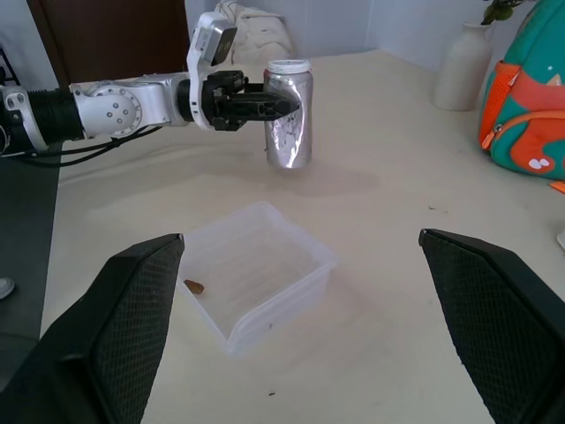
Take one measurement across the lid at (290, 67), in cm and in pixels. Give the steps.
Real size ~ 4.3 cm
Edge pixels: (267, 67), (310, 67)
Size in pixels = 310 - 267 = 43 px
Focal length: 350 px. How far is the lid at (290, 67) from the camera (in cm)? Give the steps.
Depth = focal length * real size / size in pixels = 350 * 4.3 / 43 = 35.0 cm
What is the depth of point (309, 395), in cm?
22.4
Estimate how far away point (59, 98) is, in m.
0.347
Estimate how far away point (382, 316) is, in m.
0.273
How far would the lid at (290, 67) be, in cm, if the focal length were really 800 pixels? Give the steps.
Depth = focal length * real size / size in pixels = 800 * 4.3 / 43 = 80.0 cm
